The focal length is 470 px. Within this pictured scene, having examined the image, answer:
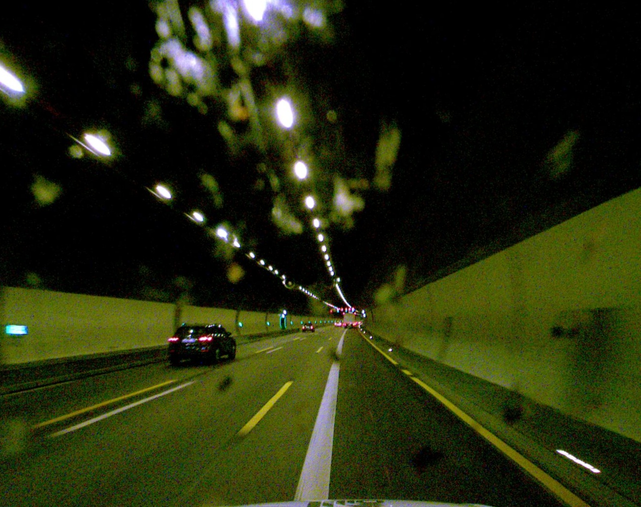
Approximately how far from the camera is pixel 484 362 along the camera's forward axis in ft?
37.8

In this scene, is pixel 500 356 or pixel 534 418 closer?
pixel 534 418

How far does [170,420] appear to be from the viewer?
7411mm

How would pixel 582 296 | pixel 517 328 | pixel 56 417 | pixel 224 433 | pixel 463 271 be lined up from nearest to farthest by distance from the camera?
pixel 224 433, pixel 582 296, pixel 56 417, pixel 517 328, pixel 463 271

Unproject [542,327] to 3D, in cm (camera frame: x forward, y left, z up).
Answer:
(849, -413, -136)

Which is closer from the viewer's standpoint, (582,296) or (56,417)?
(582,296)

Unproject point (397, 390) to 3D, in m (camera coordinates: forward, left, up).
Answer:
(10.36, -1.77, -3.05)

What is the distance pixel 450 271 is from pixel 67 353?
1777cm

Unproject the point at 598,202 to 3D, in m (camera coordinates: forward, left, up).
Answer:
(6.44, -3.80, 0.66)

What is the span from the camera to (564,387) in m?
7.14

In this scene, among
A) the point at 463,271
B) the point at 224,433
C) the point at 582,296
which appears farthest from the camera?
the point at 463,271

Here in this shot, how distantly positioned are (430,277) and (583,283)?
38.2 ft

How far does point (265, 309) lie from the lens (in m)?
73.9

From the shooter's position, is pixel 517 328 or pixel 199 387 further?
pixel 199 387

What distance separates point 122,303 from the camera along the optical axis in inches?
1096

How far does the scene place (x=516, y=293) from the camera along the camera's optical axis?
993cm

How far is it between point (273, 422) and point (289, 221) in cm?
2508

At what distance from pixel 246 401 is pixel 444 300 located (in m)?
10.0

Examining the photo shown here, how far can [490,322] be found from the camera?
38.3 ft

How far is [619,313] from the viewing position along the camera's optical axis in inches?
241

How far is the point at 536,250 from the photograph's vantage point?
343 inches

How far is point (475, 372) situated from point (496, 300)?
2.07 meters

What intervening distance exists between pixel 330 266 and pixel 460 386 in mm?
43553
